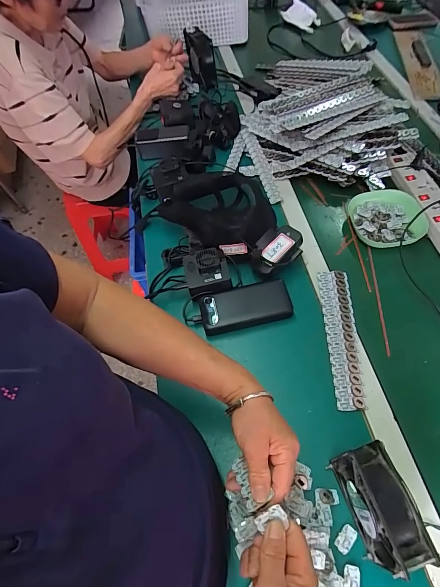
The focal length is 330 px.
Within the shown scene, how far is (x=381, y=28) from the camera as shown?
100.5cm

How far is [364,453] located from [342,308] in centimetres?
24.8

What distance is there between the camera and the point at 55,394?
201mm

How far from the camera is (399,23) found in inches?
39.57

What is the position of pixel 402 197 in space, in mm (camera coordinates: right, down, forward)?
(377, -194, 651)

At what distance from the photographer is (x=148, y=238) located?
73.0cm

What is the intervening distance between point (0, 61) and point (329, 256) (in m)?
0.83

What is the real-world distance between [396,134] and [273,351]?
21.95 inches

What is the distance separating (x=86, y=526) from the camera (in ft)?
0.63

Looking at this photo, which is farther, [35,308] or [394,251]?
[394,251]

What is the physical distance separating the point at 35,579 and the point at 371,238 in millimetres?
657

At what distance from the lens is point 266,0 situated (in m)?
1.21

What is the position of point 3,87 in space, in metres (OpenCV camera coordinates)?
(-0.492, -0.469, 0.820)

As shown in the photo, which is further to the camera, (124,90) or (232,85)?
(124,90)

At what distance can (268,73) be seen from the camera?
962mm

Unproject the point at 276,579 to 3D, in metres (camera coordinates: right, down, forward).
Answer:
(0.049, 0.245, 0.265)

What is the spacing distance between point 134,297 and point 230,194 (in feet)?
1.23

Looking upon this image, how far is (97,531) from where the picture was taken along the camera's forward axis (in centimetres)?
19.6

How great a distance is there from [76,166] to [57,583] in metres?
1.01

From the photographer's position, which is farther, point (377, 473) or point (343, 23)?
point (343, 23)

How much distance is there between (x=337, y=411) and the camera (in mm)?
470

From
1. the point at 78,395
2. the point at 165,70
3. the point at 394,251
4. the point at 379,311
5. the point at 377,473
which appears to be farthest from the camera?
the point at 165,70

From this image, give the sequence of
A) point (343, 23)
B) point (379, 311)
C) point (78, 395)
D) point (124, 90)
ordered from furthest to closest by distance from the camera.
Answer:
point (124, 90) → point (343, 23) → point (379, 311) → point (78, 395)
